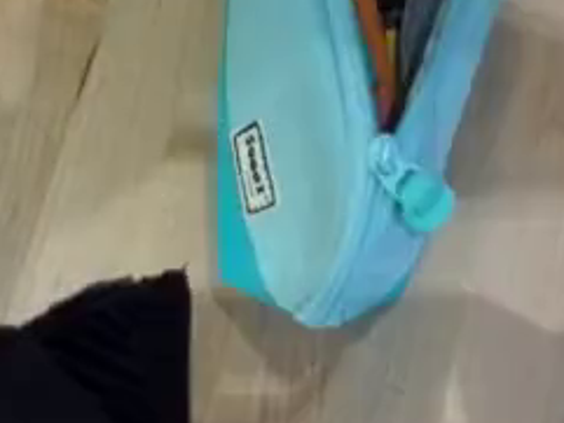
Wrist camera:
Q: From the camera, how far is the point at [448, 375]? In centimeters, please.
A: 35 cm
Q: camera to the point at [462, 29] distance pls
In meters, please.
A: 0.28 m
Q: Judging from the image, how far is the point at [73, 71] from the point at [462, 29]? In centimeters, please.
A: 18 cm
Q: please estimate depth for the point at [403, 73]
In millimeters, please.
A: 318 mm
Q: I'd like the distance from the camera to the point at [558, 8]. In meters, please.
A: 0.39 m
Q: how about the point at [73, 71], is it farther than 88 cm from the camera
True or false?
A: False
